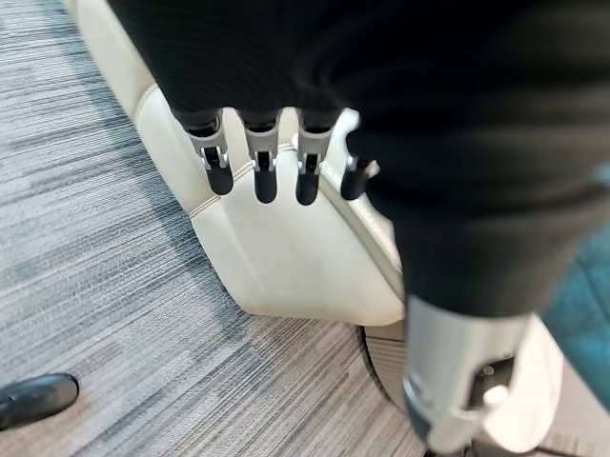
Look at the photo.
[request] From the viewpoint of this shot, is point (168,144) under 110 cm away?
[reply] yes
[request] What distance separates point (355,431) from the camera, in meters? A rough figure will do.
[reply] The camera is 0.73 m from point (355,431).
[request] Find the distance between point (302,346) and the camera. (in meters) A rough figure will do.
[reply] That's 0.68 m.
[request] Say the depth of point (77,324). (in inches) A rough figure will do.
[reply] The depth is 19 in.
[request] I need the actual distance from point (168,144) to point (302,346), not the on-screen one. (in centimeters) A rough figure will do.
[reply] Roughly 49 cm in a straight line.
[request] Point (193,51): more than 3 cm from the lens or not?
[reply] yes
